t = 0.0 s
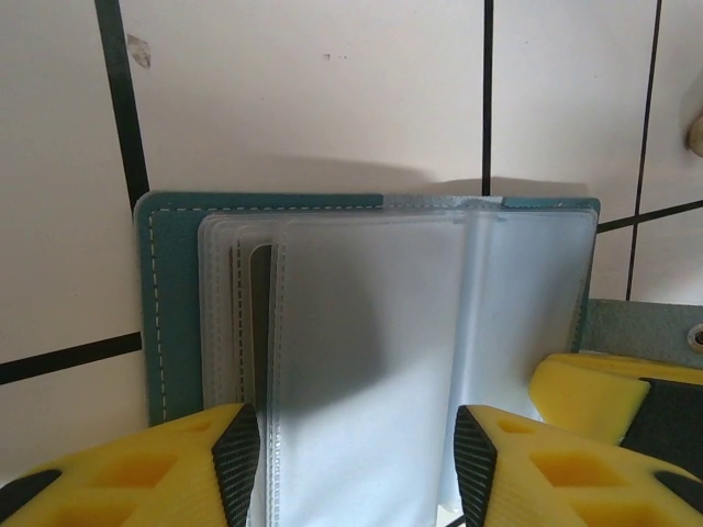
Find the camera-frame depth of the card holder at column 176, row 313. 9.1 cm
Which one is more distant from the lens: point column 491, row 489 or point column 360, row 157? point column 360, row 157
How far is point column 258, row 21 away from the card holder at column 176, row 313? 6.4 cm
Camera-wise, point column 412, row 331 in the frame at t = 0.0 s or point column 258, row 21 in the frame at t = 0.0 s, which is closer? point column 258, row 21 in the frame at t = 0.0 s
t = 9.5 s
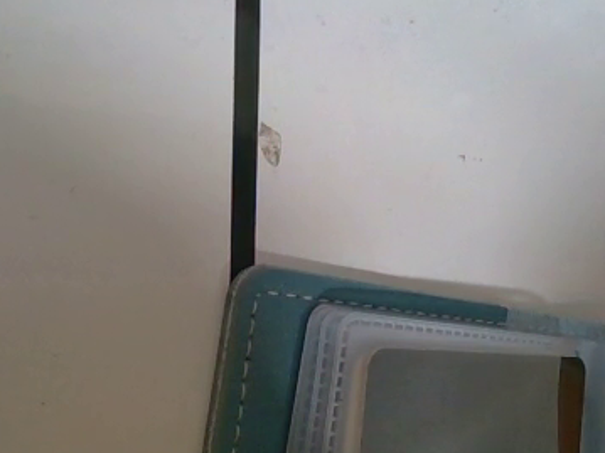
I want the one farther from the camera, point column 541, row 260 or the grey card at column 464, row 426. point column 541, row 260
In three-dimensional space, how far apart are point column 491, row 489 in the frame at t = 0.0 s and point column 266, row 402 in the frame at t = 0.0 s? 4.8 cm
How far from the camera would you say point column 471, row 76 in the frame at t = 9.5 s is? 11.9 cm
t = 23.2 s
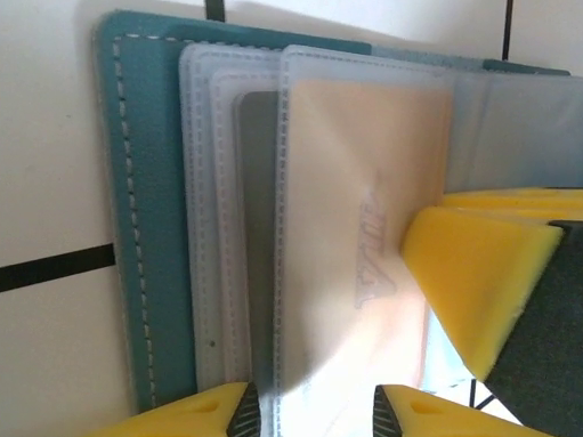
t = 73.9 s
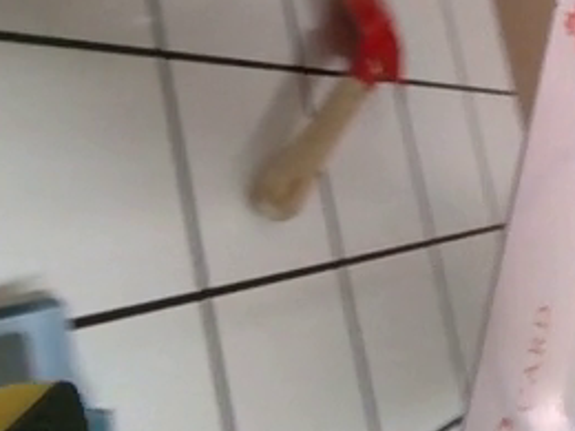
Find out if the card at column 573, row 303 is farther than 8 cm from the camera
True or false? true
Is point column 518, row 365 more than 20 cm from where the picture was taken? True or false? false
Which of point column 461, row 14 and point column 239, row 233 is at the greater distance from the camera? point column 461, row 14
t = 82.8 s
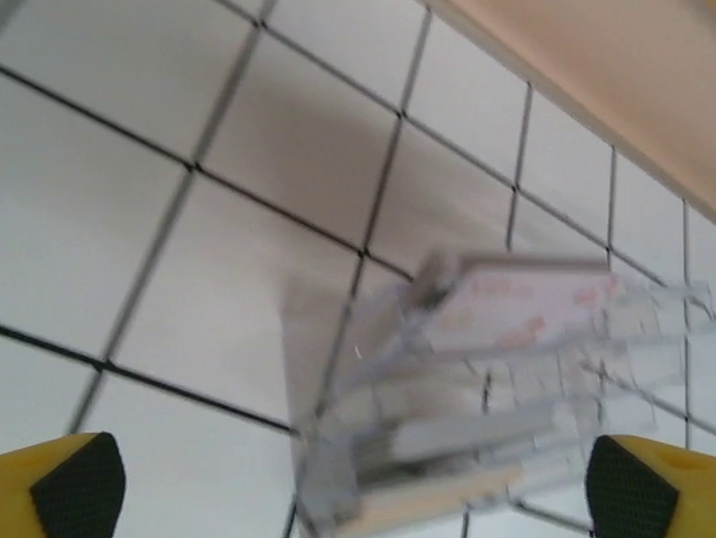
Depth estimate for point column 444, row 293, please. 17.6 cm
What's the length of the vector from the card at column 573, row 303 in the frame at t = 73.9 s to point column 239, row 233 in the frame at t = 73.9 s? 27.0 cm
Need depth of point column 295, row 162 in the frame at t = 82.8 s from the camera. 28.5 cm
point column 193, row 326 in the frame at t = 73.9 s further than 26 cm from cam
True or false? true
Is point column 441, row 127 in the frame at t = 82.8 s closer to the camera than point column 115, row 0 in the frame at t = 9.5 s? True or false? false
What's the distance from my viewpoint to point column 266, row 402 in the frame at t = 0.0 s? 9.4 cm
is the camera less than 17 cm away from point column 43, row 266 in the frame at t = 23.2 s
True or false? true
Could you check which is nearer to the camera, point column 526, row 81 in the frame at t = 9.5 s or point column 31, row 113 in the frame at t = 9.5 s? point column 31, row 113 in the frame at t = 9.5 s
